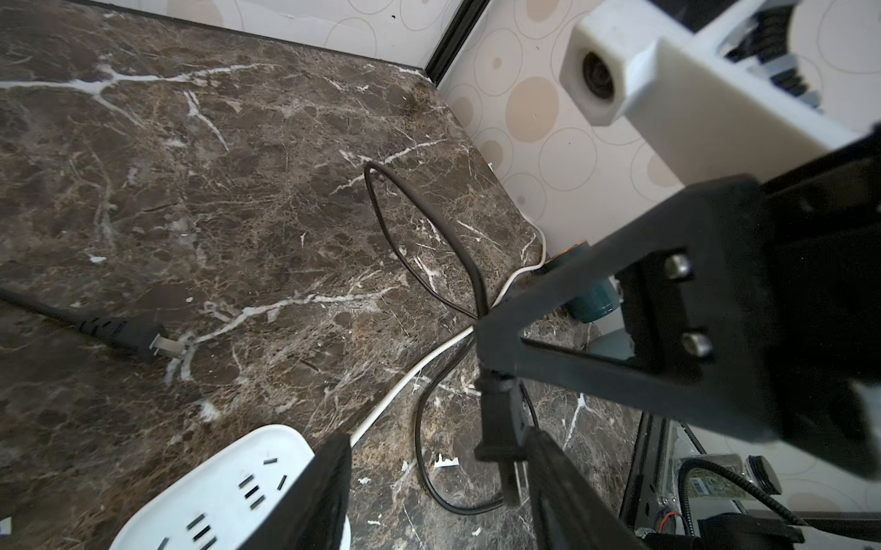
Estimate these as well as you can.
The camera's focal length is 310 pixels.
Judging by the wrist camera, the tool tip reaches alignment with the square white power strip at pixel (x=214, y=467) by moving down.
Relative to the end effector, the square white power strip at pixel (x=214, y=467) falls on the left.
